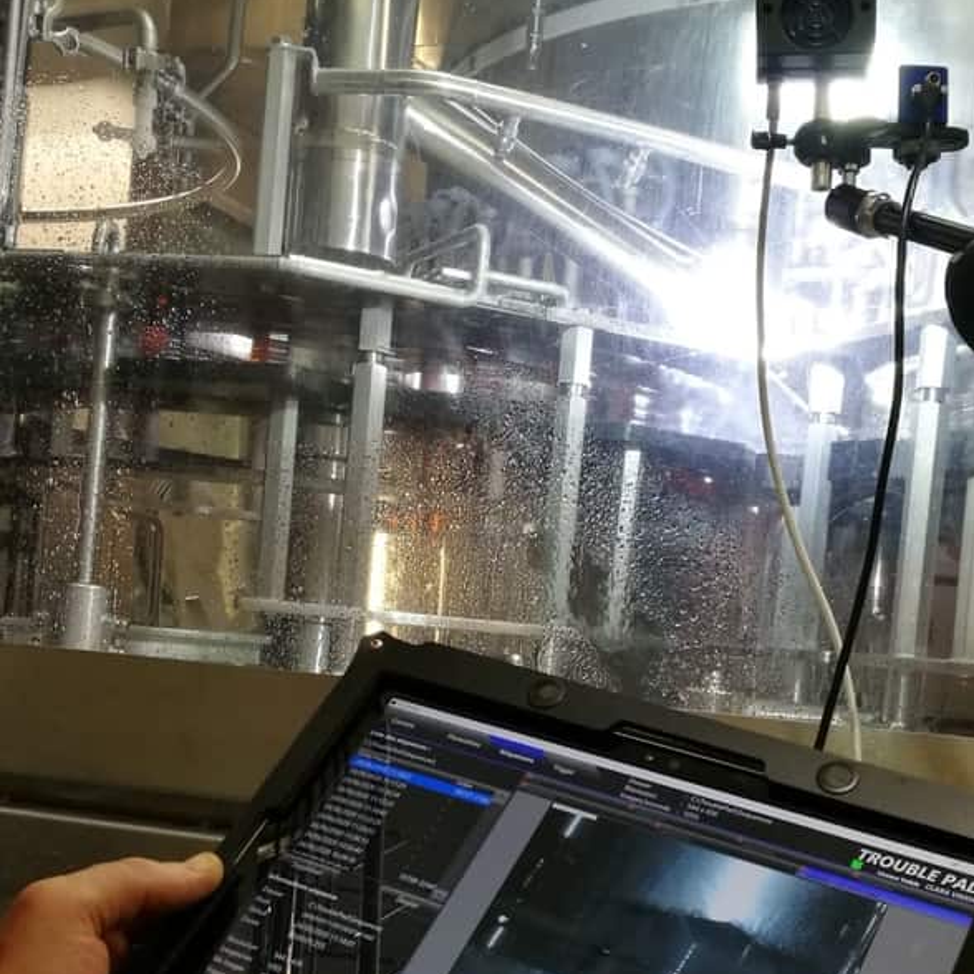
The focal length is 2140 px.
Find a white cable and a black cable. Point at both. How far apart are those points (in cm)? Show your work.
White cable: at (769, 443), depth ≈ 94.7 cm
Black cable: at (883, 454), depth ≈ 96.6 cm
Gap in the image plane ≈ 5.3 cm
Depth gap = 96.6 - 94.7 = 1.9 cm
Total distance = √(gap in the image plane² + depth gap²) = √(5.3² + 1.9²) = 5.6 cm
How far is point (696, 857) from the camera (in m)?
0.80
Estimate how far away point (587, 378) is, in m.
1.08
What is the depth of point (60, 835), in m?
1.06
